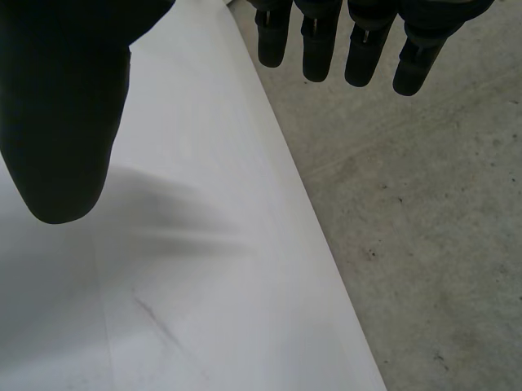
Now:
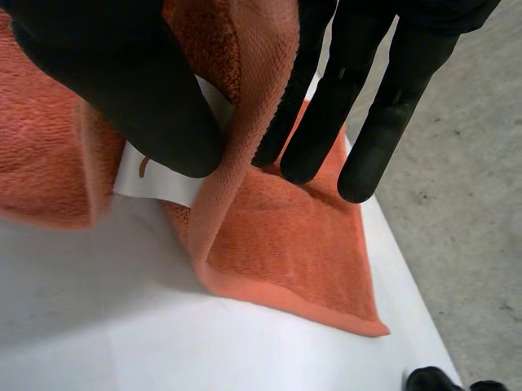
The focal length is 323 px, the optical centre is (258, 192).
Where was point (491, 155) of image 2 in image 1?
[427, 222]
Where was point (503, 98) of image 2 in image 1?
[436, 175]
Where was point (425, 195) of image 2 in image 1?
[373, 253]
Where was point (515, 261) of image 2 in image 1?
[446, 316]
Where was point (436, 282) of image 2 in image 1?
[382, 332]
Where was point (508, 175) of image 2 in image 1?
[440, 240]
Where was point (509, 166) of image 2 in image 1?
[441, 232]
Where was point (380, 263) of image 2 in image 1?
[334, 318]
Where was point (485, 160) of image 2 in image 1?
[422, 225]
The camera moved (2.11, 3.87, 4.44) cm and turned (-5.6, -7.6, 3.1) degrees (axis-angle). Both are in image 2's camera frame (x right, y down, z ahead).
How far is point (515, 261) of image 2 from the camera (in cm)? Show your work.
In image 1: (446, 316)
Lens distortion: small
With the camera's turn undone = (446, 316) rotated by (5.6, 7.6, -3.1) degrees = (507, 279)
Disparity in y = 279 − 261 = 18 px
Pixels from centre = 279 − 192 = 87 px
Depth = (focal length × move down − pixels from centre × move ahead) ÷ disparity = (323 × 3.87 − 87 × 4.44) ÷ 18 = (1250.01 − 386.28) ÷ 18 = 863.73 ÷ 18 = 48.0 cm
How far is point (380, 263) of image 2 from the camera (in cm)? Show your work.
In image 1: (334, 318)
Lens distortion: small
With the camera's turn undone = (334, 318) rotated by (5.6, 7.6, -3.1) degrees = (384, 282)
Disparity in y = 282 − 263 = 19 px
Pixels from centre = 282 − 192 = 90 px
Depth = (focal length × move down − pixels from centre × move ahead) ÷ disparity = (323 × 3.87 − 90 × 4.44) ÷ 19 = (1250.01 − 399.6) ÷ 19 = 850.41 ÷ 19 = 44.8 cm
